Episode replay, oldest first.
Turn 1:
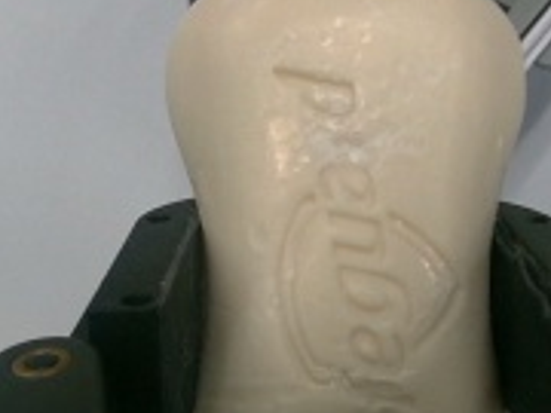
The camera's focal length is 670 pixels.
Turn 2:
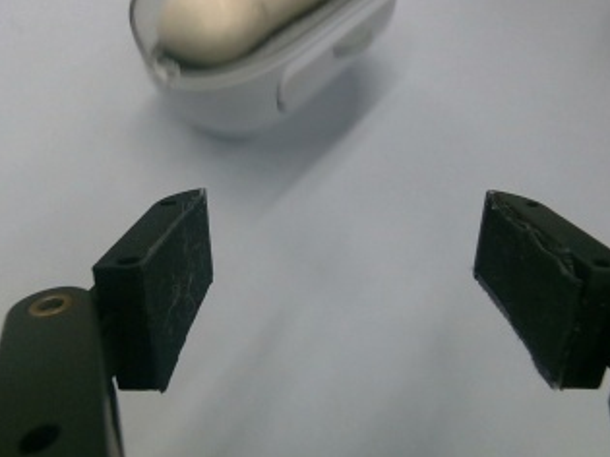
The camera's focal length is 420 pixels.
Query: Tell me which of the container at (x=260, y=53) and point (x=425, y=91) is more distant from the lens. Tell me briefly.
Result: Point (x=425, y=91).
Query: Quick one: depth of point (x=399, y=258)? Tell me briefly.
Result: Estimated at 20.2 cm.
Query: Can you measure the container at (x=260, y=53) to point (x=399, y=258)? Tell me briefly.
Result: Around 11.1 cm, point to point.
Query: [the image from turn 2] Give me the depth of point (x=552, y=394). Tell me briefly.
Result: I'd say 18.2 cm.
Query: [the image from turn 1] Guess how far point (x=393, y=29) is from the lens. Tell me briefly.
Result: Close to 9.0 cm.
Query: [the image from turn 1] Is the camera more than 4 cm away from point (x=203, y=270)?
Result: yes
